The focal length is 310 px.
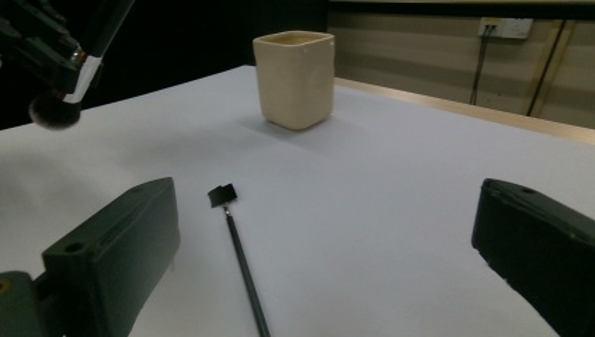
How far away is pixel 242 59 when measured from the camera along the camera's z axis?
103.8cm

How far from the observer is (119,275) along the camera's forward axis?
6.3cm

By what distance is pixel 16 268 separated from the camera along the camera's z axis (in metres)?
0.23

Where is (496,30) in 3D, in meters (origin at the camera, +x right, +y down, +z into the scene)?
(0.788, -0.545, 1.196)

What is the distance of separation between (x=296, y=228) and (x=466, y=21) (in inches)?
54.96

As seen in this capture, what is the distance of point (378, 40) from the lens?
1.53m

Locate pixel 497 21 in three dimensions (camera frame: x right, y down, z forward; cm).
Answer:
(78.4, -57.2, 118.3)

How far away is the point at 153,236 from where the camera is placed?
0.249ft

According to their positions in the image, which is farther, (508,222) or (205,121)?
(205,121)

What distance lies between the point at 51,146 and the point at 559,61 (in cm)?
155.4

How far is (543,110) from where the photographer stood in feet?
4.06

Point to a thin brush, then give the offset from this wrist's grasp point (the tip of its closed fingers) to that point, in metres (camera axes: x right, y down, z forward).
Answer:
(239, 253), offset (-0.051, 0.056, 0.112)

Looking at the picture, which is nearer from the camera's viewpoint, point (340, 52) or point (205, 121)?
point (205, 121)

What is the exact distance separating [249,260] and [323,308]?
6.5 centimetres

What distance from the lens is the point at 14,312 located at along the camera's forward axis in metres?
0.05

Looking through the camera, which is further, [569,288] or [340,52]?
[340,52]

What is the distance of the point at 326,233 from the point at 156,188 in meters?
0.18

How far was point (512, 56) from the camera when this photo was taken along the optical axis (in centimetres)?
121.2
